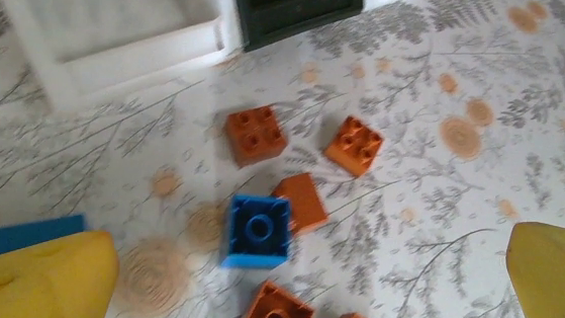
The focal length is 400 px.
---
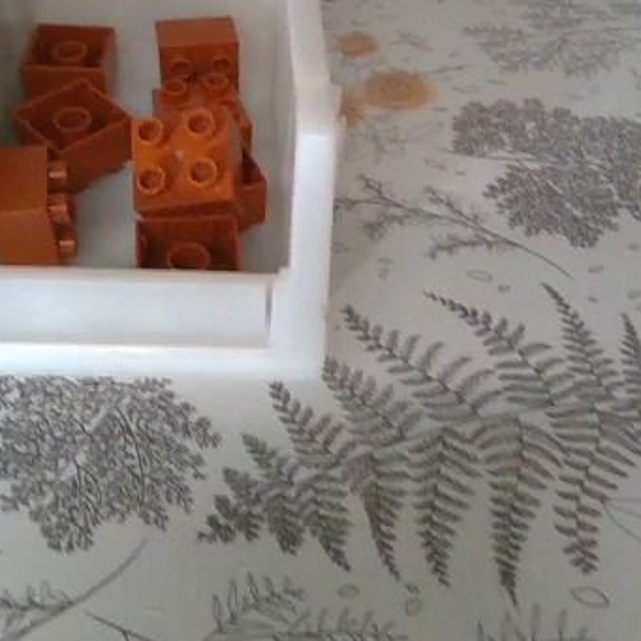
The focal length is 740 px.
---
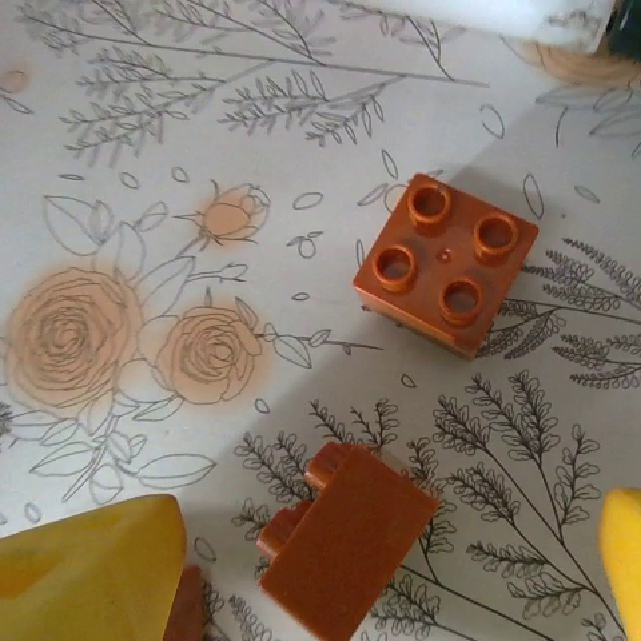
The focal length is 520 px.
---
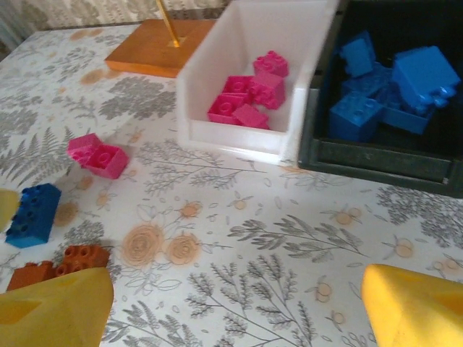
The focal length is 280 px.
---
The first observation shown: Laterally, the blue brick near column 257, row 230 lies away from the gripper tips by 3 centimetres left.
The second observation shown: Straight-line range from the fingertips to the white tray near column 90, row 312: 11 centimetres.
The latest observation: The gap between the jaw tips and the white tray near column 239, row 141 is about 17 centimetres.
